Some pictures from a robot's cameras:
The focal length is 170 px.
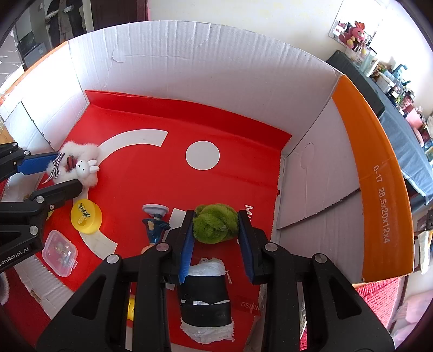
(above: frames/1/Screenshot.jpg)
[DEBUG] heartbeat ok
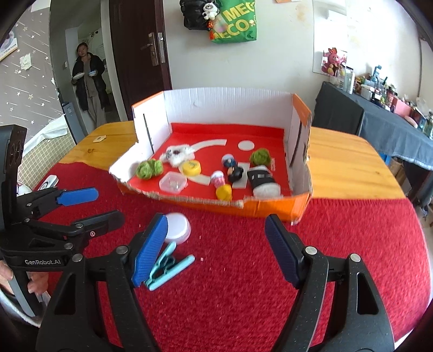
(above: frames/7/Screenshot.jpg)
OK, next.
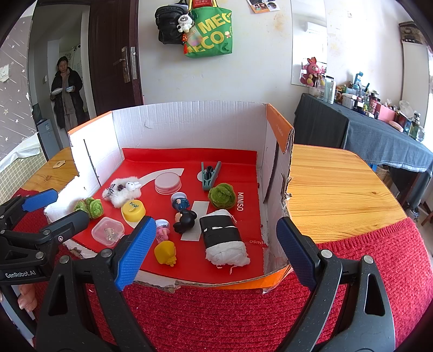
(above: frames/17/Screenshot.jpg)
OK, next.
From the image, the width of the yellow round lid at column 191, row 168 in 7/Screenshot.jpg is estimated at 3 cm.
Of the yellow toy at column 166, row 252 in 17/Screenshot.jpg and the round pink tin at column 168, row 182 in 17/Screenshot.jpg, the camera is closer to the yellow toy.
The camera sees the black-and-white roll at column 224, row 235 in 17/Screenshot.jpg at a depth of 14 cm.
